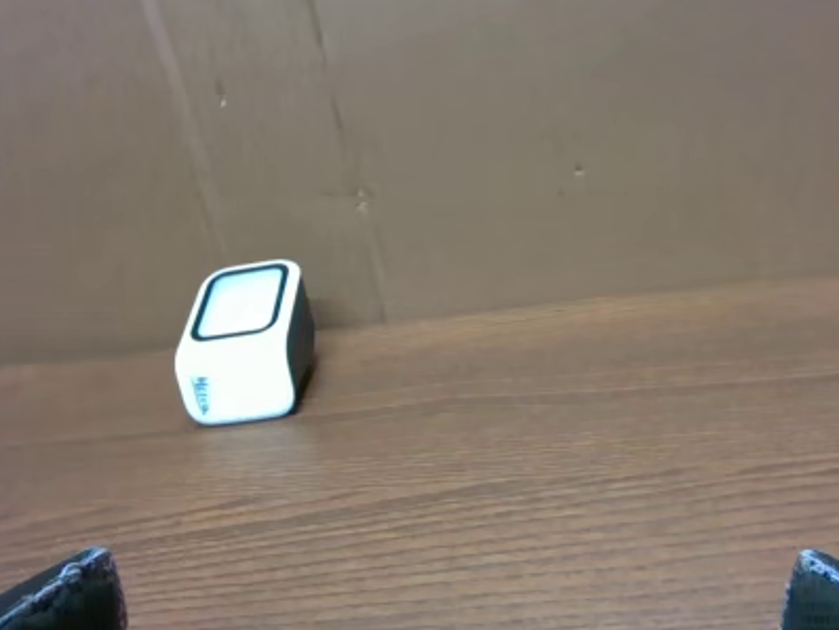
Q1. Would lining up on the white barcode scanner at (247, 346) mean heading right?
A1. No

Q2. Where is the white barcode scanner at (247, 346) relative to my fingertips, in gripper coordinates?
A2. Left by 6.0 inches, down by 5.9 inches, forward by 15.3 inches

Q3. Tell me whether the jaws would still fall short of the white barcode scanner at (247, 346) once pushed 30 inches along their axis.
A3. No

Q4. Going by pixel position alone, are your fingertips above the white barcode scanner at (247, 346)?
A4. No

